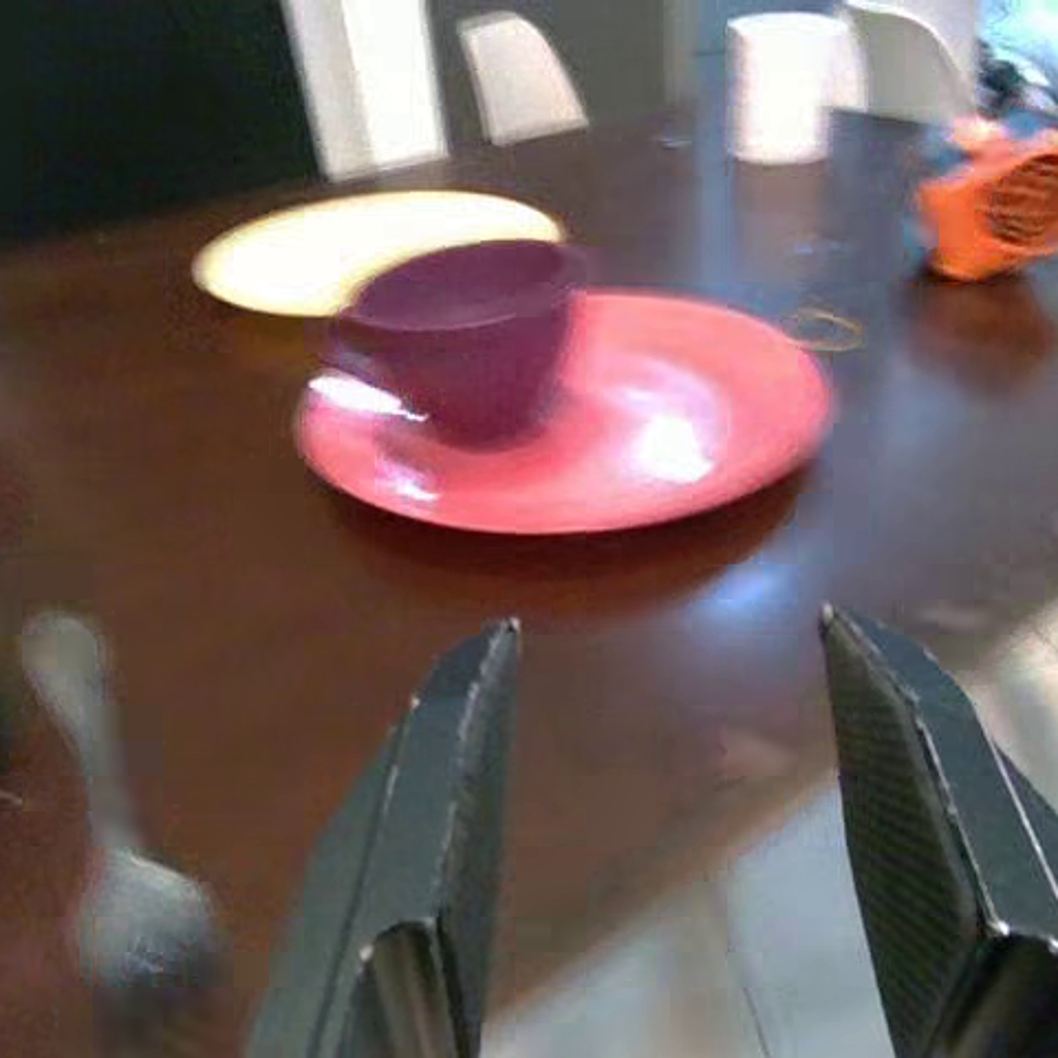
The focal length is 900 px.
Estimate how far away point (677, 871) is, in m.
0.225
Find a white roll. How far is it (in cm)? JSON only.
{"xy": [790, 56], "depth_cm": 68.2}
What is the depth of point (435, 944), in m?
0.064
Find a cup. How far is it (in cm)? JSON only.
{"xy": [461, 329], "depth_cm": 31.9}
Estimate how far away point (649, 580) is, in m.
0.303
